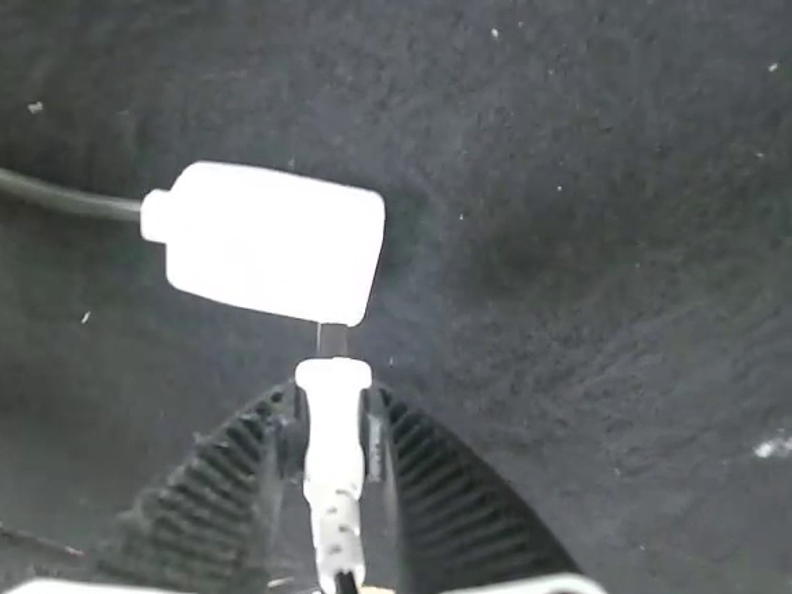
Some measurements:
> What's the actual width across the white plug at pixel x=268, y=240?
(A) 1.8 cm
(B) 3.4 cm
B
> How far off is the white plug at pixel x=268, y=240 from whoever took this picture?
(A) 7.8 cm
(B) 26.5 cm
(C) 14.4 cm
C
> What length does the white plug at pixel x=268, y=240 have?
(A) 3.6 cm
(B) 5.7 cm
B
